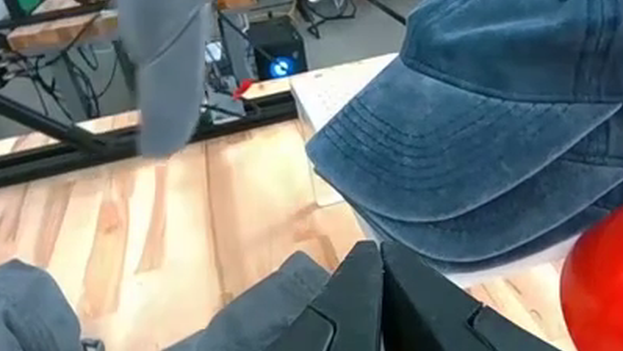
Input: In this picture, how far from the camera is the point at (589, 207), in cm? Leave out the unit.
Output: 25.6
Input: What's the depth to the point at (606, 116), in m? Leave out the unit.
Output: 0.231
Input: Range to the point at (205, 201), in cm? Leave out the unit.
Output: 65.4
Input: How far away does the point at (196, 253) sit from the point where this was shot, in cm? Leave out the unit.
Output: 56.5
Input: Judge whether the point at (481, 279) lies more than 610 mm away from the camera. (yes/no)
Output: No
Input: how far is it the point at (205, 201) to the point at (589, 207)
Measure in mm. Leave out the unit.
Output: 486
